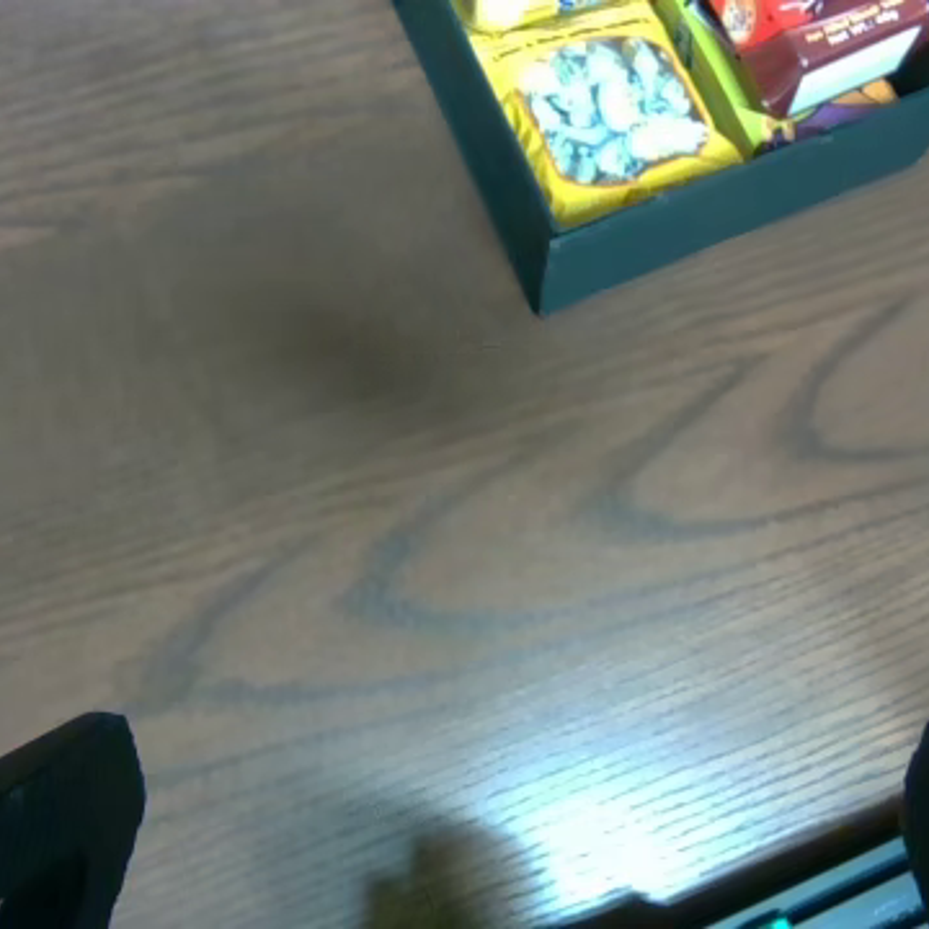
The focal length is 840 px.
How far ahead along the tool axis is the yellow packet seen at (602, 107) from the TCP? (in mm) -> 332 millimetres
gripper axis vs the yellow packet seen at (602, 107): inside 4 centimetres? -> No
